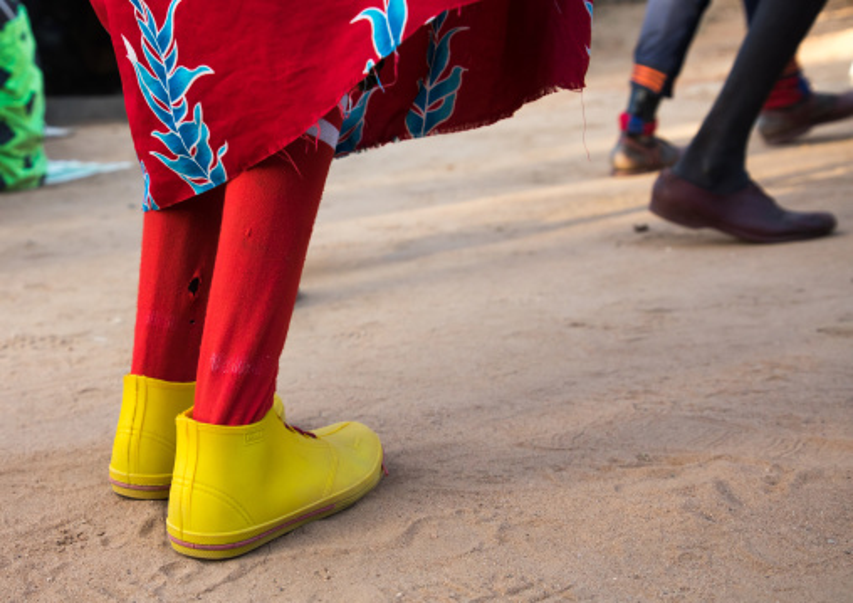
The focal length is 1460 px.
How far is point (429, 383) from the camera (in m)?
1.793
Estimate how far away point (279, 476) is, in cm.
139.8
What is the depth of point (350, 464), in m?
1.462
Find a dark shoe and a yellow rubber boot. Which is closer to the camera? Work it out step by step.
Dark shoe: at (734, 212), depth ≈ 238.2 cm
Yellow rubber boot: at (262, 481), depth ≈ 138.1 cm
Depths: 138.1 < 238.2
Closer to the camera: yellow rubber boot
